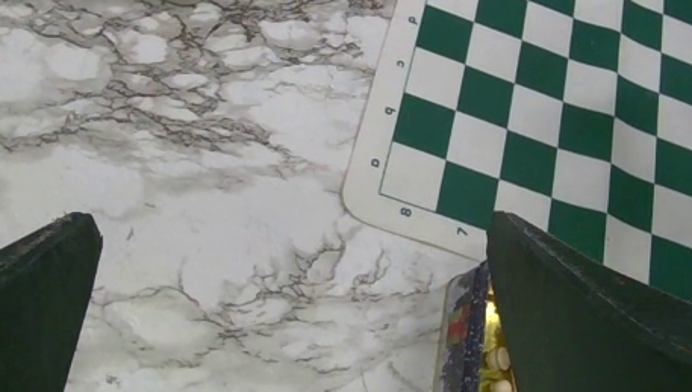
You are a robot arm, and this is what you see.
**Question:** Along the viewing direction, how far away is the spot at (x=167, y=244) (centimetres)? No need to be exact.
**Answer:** 36

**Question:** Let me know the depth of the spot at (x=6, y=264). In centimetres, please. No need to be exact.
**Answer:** 11

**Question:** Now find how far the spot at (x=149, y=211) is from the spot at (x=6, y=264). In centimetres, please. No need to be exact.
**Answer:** 26

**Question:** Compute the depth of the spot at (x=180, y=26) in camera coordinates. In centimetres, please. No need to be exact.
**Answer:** 40

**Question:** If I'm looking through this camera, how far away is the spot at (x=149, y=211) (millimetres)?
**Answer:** 363

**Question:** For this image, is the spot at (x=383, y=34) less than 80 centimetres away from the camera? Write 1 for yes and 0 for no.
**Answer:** 1

